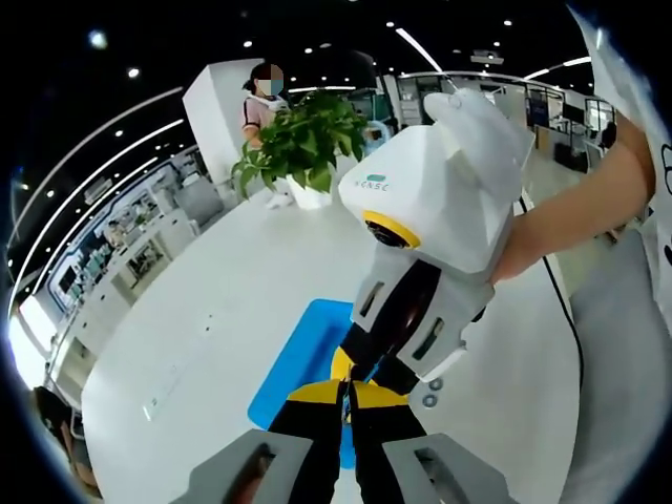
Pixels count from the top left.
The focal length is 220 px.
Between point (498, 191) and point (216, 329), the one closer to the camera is point (498, 191).
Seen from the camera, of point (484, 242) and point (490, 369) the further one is point (490, 369).
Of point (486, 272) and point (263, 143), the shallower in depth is point (486, 272).
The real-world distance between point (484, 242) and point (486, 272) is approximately 1.3 inches.
